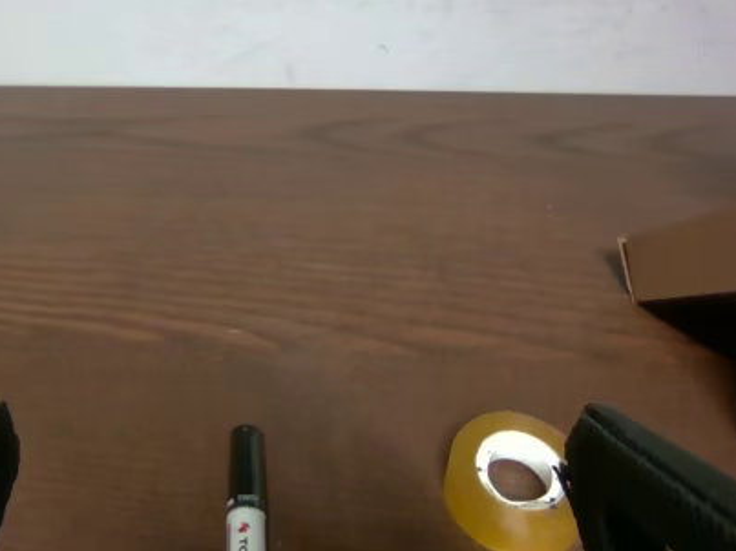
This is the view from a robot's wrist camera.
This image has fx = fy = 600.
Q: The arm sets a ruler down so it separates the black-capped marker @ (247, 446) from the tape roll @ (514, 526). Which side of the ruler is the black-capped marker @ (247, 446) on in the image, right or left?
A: Left.
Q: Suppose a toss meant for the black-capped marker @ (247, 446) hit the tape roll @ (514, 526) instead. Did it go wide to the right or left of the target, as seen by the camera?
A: Right.
